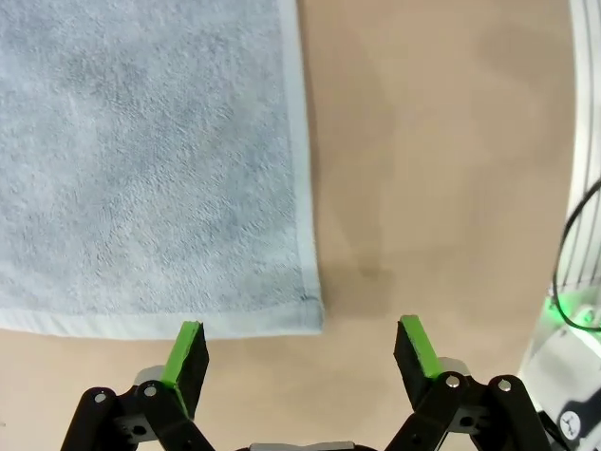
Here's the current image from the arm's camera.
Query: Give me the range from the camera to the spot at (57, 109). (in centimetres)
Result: Approximately 12.7 cm
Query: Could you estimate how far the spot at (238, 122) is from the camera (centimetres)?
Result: Approximately 13.4 cm
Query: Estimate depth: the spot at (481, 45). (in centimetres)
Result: Approximately 12.2 cm
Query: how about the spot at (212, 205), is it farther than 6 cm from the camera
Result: Yes
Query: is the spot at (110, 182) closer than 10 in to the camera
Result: Yes
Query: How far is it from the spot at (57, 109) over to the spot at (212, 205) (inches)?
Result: Approximately 3.6 in
